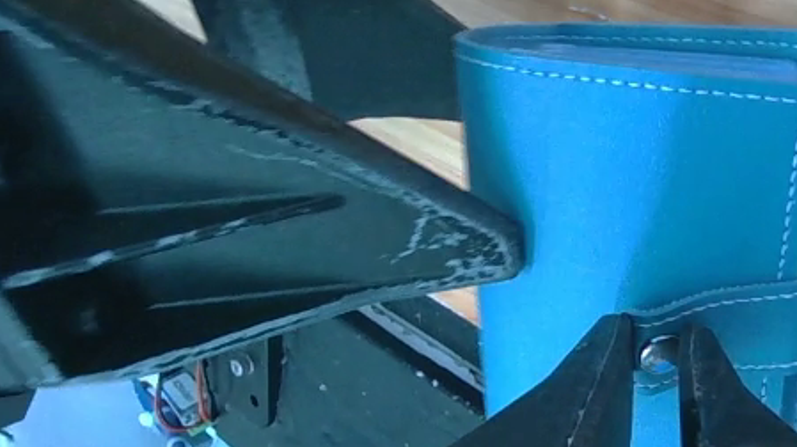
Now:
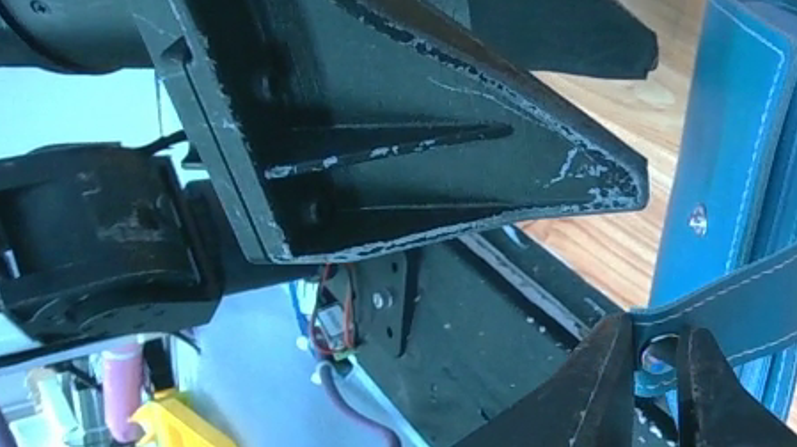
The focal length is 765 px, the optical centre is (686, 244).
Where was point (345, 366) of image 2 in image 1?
[202, 440]
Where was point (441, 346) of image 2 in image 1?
[317, 410]
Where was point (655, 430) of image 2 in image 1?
out of view
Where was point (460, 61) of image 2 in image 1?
moved
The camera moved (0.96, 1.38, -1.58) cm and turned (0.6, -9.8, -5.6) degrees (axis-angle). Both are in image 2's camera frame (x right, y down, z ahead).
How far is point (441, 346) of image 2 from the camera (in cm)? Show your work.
In image 1: (317, 410)
Lens distortion: small
Corrected for the turn = (317, 410) rotated by (-0.6, 9.8, 5.6) degrees = (453, 379)
Shift in y = 379 - 346 = 33 px
Pixels from centre = 379 - 244 = 135 px
Depth = (focal length × move down - pixels from centre × move ahead) / shift = (765 × 1.38 - 135 × (-1.58)) / 33 = (1055.7 - (-213.3)) / 33 = 1269 / 33 = 38.5 cm
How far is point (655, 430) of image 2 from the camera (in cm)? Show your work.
In image 1: out of view, so can't triangulate
Estimated depth ≈ 28.6 cm
